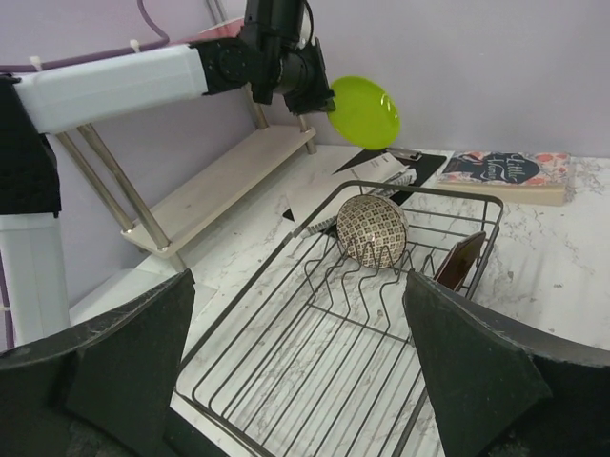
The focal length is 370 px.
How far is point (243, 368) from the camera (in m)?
0.530
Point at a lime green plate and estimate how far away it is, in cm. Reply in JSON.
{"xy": [365, 118], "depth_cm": 67.8}
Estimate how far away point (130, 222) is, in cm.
82.1
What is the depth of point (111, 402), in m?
0.086
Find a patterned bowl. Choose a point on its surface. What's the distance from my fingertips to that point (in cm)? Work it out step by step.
Where the fingertips would meet: pixel (298, 281), depth ≈ 14.9 cm
Patterned bowl: pixel (372, 223), depth ≈ 54.7 cm
Ahead = object depth - fingertip depth = 54.7 - 14.9 = 39.8 cm
Right of the fingertips ≈ 10.3 cm
Down from the fingertips ≈ -3.0 cm
Distance = sqrt(ahead^2 + right^2 + down^2) = sqrt(39.8^2 + 10.3^2 + (-3.0)^2) = 41.2 cm
